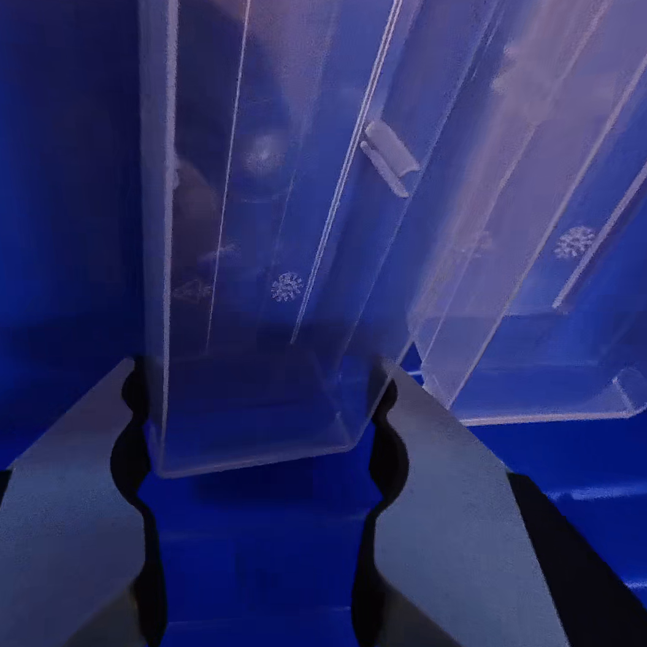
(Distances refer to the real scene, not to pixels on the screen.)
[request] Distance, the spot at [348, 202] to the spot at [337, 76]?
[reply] 2.4 centimeters
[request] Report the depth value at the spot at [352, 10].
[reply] 9.3 centimeters
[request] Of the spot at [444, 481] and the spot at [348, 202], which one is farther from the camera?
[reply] the spot at [348, 202]
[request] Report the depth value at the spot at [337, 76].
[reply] 9.9 centimeters
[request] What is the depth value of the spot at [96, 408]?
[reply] 9.9 centimeters
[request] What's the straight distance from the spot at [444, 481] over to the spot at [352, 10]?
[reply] 8.1 centimeters
